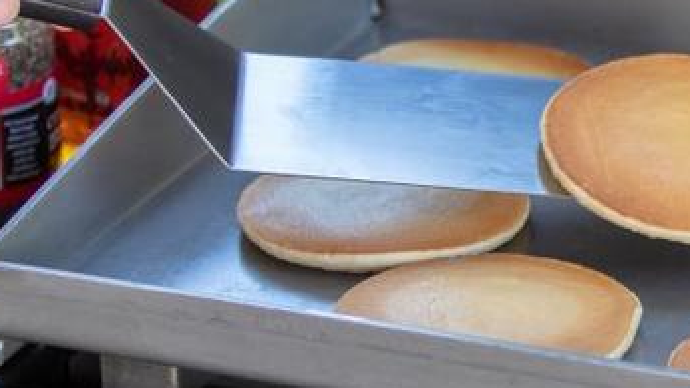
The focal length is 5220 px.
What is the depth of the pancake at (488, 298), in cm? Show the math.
Endpoints: (354, 285), (639, 327)
Actual span ~ 10.5 cm
Span in pixels = sqrt((639 - 354)**2 + (327 - 285)**2) = 288 px
Depth = focal length * actual span / span in pixels = 5220 * 10.5 / 288 = 190.3 cm
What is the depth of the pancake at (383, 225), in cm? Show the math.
Endpoints: (236, 213), (519, 234)
Actual span ~ 10.6 cm
Span in pixels = sqrt((519 - 236)**2 + (234 - 213)**2) = 284 px
Depth = focal length * actual span / span in pixels = 5220 * 10.6 / 284 = 194.8 cm
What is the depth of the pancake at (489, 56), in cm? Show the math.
Endpoints: (377, 49), (586, 68)
Actual span ~ 8.3 cm
Span in pixels = sqrt((586 - 377)**2 + (68 - 49)**2) = 210 px
Depth = focal length * actual span / span in pixels = 5220 * 8.3 / 210 = 206.3 cm
